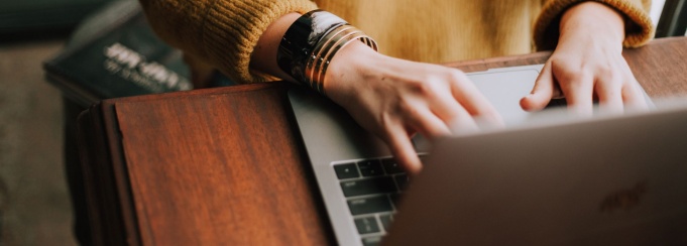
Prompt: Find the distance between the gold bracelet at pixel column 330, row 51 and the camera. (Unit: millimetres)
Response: about 758 mm

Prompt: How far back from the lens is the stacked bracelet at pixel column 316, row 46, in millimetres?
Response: about 759 mm

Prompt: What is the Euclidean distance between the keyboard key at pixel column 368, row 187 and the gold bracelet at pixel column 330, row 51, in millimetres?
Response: about 130 mm

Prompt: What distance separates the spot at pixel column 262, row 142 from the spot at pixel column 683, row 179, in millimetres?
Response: about 289 mm

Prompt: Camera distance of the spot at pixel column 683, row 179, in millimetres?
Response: about 621 mm

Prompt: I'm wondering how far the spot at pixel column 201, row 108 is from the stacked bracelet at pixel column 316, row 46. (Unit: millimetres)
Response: about 104 mm

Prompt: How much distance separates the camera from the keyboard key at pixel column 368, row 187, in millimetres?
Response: about 680 mm

